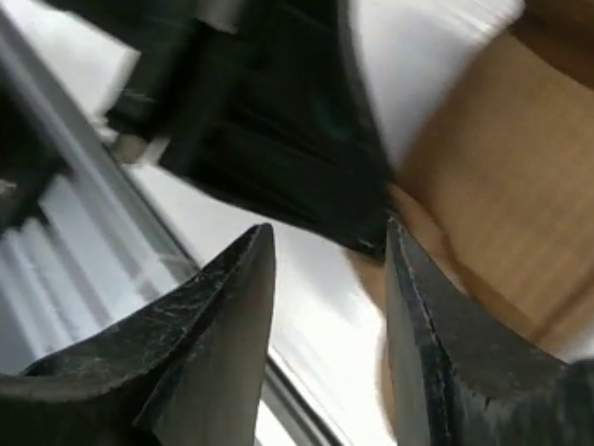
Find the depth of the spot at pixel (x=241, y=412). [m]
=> Somewhere near 0.121 meters.
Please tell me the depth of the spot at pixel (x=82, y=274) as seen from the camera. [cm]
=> 36.3 centimeters or so.
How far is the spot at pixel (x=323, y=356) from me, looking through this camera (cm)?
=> Estimated at 26.9 centimeters.
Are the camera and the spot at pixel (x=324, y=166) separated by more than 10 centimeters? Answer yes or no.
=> Yes
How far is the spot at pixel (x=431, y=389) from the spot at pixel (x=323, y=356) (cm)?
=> Somewhere around 19.6 centimeters.
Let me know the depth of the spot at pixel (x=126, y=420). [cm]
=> I'd estimate 6.4 centimeters.
